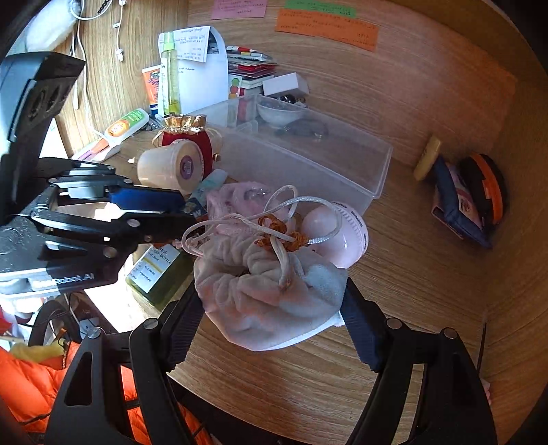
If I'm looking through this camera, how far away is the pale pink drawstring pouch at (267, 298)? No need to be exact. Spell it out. eight centimetres
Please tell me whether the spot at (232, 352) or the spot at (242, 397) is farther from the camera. the spot at (232, 352)
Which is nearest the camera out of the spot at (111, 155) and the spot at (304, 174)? the spot at (304, 174)
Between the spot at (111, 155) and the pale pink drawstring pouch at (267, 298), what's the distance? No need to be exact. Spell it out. forty-one centimetres
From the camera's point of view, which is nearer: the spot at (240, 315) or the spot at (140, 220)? the spot at (240, 315)
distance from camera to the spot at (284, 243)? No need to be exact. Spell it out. nine centimetres
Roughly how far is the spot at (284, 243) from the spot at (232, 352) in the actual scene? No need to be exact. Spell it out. eleven centimetres
